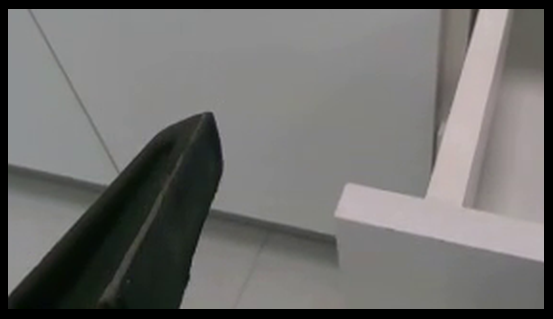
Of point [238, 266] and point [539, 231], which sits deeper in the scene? point [238, 266]
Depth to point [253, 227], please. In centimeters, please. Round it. 84 cm
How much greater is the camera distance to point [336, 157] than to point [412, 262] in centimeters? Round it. 35 cm
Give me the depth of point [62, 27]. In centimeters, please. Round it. 61 cm
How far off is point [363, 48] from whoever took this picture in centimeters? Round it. 49 cm
